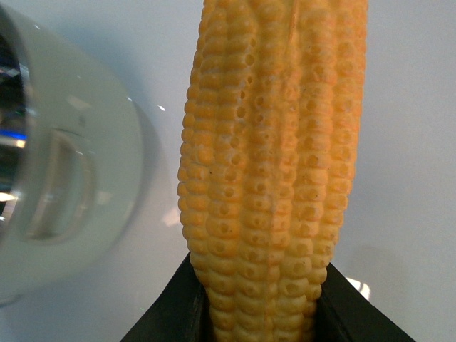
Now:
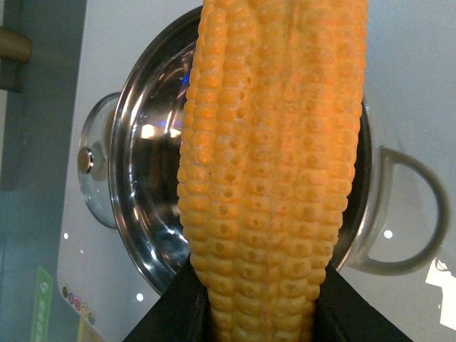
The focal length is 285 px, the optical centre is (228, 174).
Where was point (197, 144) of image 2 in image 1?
moved
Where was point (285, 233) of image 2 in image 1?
moved
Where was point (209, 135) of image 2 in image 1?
moved
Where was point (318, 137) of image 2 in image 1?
moved
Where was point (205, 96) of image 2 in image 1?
moved
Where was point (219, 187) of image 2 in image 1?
moved
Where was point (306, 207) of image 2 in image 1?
moved
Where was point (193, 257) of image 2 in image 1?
on the gripper
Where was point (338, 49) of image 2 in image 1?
moved
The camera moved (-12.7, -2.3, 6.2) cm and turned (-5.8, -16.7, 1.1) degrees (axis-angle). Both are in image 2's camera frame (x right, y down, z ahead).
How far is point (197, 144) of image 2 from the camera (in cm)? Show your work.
Match in image 1: it moved, so can't triangulate
Depth ≈ 6.8 cm
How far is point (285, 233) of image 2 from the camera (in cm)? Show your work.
Match in image 1: it moved, so can't triangulate
Depth ≈ 6.5 cm
